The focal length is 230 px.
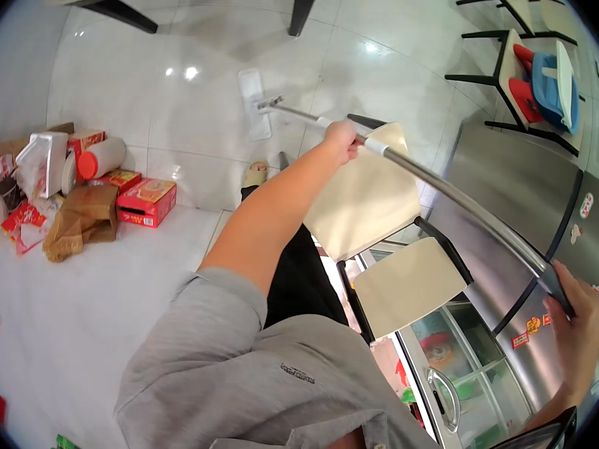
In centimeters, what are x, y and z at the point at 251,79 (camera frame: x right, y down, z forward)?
(-21.0, -65.2, 86.9)

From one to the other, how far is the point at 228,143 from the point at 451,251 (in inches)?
39.86

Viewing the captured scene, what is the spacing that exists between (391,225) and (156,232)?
96.8 cm

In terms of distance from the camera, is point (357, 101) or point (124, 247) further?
point (357, 101)

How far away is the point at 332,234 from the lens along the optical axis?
0.83 meters

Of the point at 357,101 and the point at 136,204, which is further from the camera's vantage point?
the point at 357,101

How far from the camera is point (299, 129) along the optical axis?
3.372ft

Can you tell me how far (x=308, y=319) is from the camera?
0.43 meters

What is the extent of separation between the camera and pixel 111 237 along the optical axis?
0.70 m

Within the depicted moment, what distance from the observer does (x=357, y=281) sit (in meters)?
0.76

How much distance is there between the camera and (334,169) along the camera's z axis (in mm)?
409

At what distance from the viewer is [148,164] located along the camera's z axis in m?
0.98

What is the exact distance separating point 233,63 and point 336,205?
77.2cm

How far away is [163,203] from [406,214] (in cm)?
105.7

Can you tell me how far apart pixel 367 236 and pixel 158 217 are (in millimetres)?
904

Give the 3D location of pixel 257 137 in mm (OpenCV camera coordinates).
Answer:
(-189, -402, 993)

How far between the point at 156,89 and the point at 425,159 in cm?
145.1

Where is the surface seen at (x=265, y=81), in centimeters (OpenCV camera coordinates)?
(-14.5, -64.2, 88.3)

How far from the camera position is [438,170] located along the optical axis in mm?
1172

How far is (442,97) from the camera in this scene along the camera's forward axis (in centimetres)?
96.6
